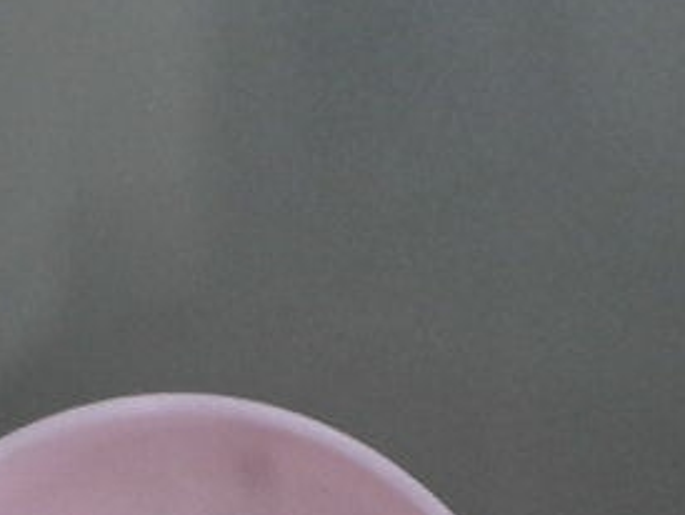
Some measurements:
Estimate depth: the spot at pixel [616, 126].
Answer: approximately 26.0 cm
Under 40 cm from the camera, the spot at pixel [443, 91]?
Answer: yes
Work out how far the spot at pixel [3, 471] is from the camera's viewpoint.
Answer: approximately 21.0 cm
Find the distance between the spot at pixel [348, 143] and the spot at pixel [3, 471].
Answer: approximately 10.5 cm
From the camera, how far is the spot at pixel [348, 143]?
Answer: approximately 26.7 cm
